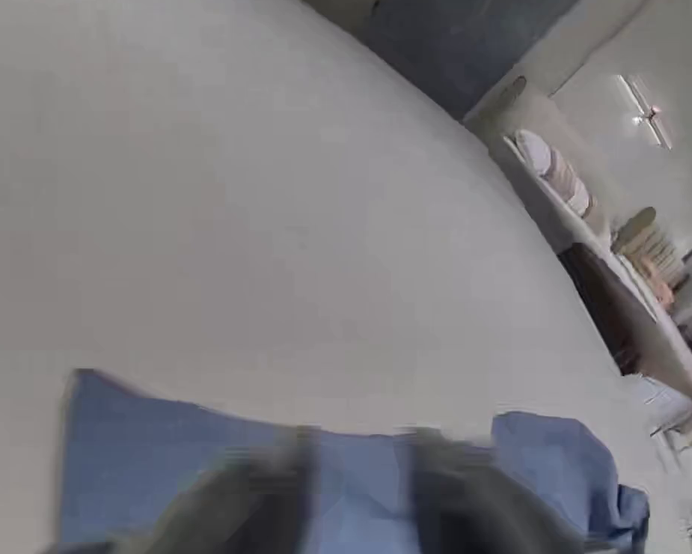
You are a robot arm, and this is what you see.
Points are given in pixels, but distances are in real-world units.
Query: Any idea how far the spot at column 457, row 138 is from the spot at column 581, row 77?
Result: About 258.9 centimetres apart.
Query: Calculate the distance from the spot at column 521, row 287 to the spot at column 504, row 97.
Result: Close to 280.2 centimetres.
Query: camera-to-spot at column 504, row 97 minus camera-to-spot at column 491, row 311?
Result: Around 240.2 centimetres deeper.
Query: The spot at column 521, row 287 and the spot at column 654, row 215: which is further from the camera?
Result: The farther one is the spot at column 654, row 215.
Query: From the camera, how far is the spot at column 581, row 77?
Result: 286.1 centimetres or so.
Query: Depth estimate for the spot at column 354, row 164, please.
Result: About 51.8 centimetres from the camera.
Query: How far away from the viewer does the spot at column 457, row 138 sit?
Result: Around 119.9 centimetres.
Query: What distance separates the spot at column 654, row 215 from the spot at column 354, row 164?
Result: Just about 476.8 centimetres.
